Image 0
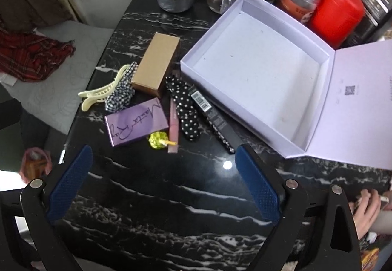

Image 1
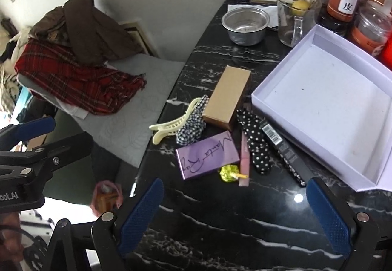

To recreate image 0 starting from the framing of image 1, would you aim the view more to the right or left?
Right
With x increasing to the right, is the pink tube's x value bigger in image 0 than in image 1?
No
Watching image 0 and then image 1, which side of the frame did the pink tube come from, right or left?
Left
